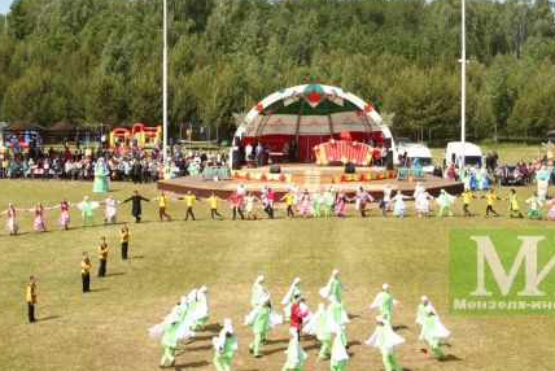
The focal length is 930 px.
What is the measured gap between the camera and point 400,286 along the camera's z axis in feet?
85.2

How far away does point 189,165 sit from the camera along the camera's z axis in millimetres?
53258

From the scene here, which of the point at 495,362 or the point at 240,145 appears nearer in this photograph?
the point at 495,362

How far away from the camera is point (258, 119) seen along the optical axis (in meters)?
55.6

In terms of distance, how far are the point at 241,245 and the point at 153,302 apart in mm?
7728

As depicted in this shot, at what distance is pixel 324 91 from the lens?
4822 cm

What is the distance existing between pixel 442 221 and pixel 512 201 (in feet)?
10.3

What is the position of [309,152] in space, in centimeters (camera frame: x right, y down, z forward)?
(191, -199, 5574)

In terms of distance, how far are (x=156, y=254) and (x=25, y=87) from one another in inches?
2134

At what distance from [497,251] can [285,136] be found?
2633 cm

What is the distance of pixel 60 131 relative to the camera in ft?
204

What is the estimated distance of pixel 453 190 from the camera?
44.7 metres

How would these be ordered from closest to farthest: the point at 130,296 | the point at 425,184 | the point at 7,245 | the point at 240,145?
the point at 130,296 → the point at 7,245 → the point at 425,184 → the point at 240,145

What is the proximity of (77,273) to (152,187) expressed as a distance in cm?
2174

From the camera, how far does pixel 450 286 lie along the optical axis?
25.8 m

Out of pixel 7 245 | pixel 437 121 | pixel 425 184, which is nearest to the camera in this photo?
pixel 7 245

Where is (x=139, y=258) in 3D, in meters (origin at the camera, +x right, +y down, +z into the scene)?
(-4.35, 2.31, 29.86)

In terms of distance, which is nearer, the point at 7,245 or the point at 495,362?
the point at 495,362

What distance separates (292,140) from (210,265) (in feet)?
90.5

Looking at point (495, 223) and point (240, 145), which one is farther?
point (240, 145)

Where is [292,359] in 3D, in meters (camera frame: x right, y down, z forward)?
(0.29, 3.31, 17.89)

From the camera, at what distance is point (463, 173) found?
4768 cm

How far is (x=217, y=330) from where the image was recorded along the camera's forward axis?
2205cm
